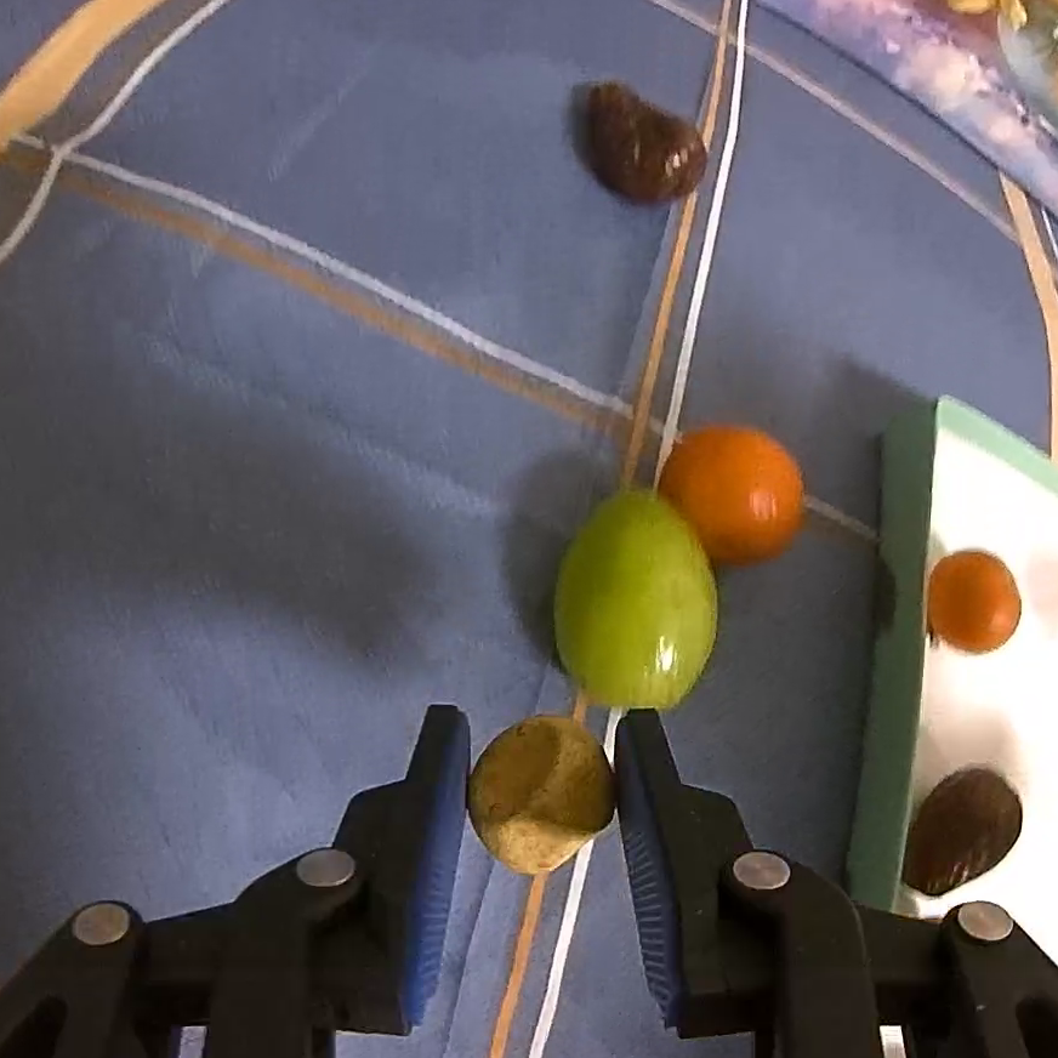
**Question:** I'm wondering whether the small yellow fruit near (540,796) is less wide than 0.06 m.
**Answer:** Yes

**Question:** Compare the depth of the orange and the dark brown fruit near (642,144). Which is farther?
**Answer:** The dark brown fruit

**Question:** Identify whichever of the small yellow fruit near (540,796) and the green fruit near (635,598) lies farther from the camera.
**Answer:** The green fruit

